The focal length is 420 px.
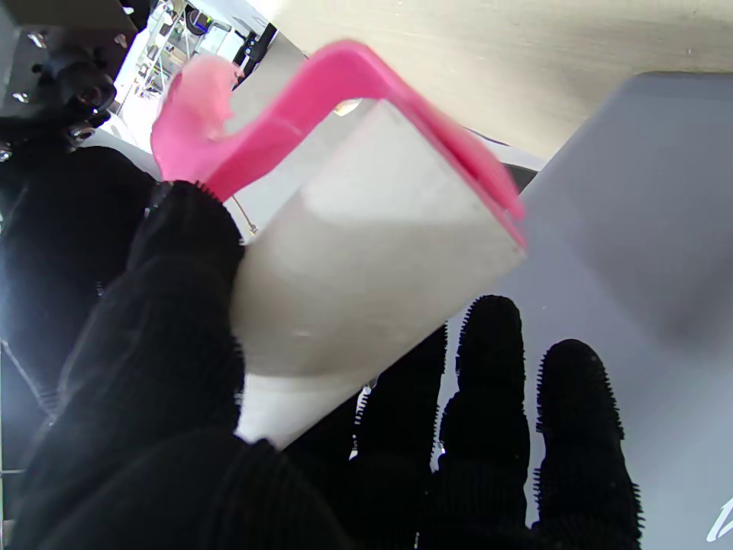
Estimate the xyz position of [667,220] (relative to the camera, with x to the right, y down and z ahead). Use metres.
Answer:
(0.139, -0.025, 0.196)

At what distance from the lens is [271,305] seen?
0.093 metres

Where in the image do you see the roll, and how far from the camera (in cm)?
[366, 251], 8.9 cm

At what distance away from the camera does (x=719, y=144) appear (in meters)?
0.191

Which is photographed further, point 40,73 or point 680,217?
point 680,217

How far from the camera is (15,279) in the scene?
14.7 cm

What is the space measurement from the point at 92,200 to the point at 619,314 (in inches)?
9.19

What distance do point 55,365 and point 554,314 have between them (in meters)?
0.221

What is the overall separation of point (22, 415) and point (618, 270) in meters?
3.435

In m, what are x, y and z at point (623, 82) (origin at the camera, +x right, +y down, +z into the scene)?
(0.149, -0.111, 0.247)

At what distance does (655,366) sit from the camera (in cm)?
17.5

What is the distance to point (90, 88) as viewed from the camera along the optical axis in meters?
0.137

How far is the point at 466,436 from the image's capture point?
11.9 centimetres

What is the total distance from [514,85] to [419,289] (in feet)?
1.102

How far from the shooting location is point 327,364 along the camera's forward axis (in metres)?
0.099

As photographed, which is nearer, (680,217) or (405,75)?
(680,217)

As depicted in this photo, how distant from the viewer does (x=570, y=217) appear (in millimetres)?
234
